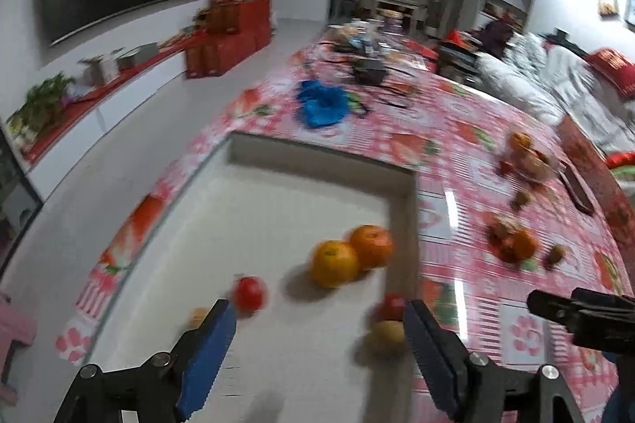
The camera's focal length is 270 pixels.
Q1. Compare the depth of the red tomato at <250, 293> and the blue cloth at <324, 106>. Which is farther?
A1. blue cloth

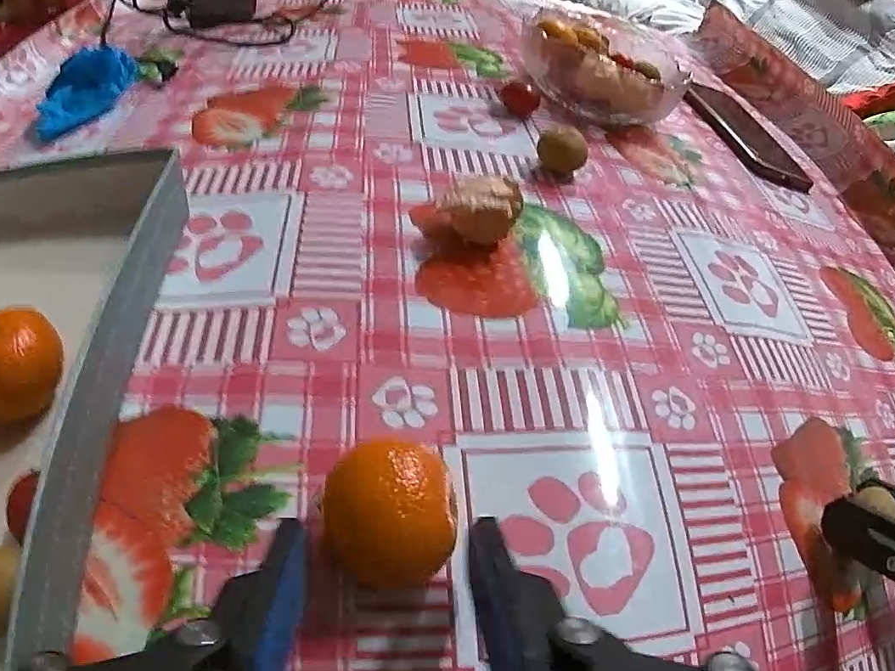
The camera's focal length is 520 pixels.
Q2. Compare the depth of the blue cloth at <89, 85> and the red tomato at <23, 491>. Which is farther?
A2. blue cloth

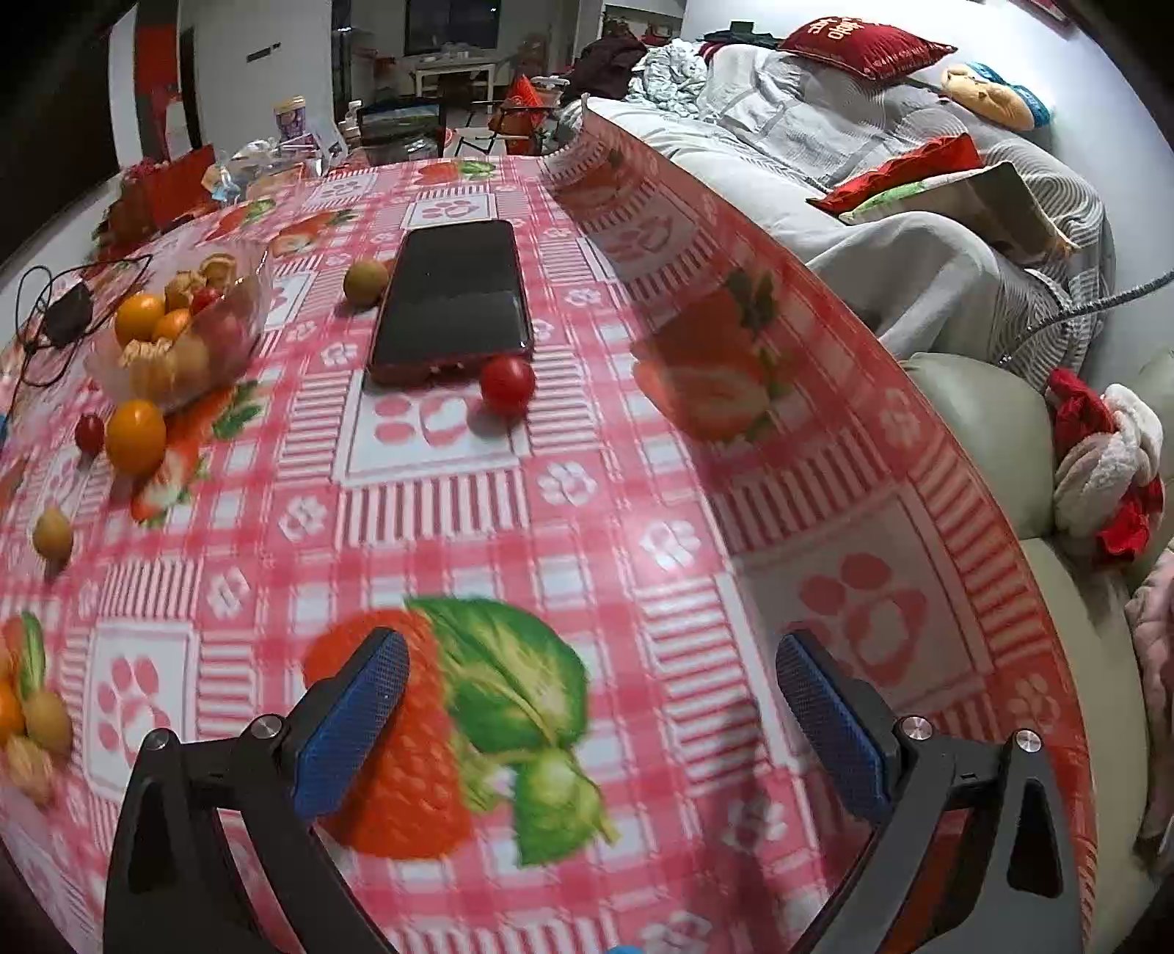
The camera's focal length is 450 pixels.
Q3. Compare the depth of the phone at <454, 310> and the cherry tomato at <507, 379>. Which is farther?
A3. phone

